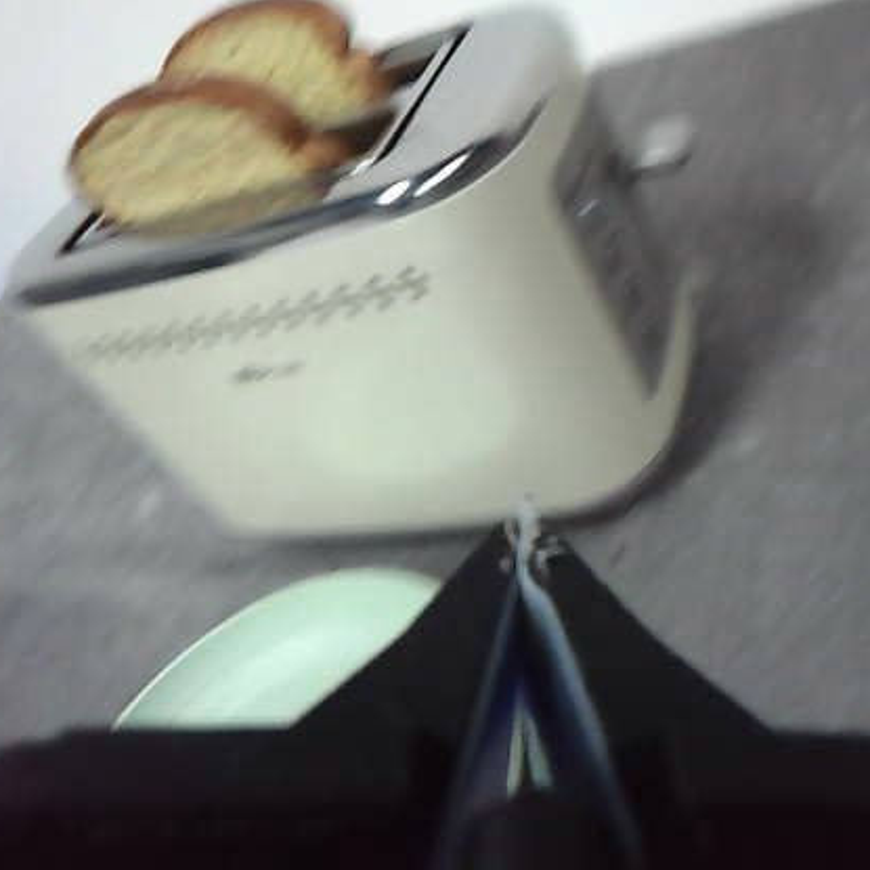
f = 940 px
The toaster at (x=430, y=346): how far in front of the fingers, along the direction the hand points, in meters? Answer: 0.200
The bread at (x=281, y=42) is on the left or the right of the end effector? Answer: left
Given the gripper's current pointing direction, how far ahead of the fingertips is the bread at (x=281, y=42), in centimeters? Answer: 28.7
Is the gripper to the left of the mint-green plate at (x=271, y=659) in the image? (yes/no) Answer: no
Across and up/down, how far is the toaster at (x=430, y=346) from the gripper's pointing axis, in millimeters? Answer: 33 left, then 43 down
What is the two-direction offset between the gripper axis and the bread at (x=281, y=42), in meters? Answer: 0.096 left, then 0.055 up
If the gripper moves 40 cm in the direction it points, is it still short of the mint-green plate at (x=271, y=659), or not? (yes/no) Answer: no
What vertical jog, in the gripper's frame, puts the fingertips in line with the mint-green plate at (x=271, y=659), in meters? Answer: 0.193 down
